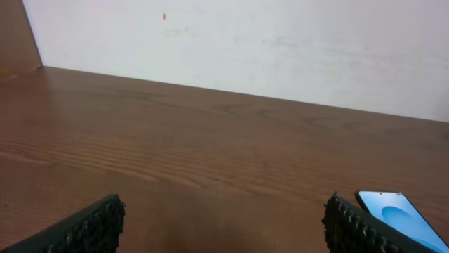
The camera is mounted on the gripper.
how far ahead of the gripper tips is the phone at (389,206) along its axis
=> 6.5 inches.
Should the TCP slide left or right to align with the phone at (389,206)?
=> Right.
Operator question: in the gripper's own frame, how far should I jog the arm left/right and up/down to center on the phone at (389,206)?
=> 9.0 inches to the right, 6.6 inches down.
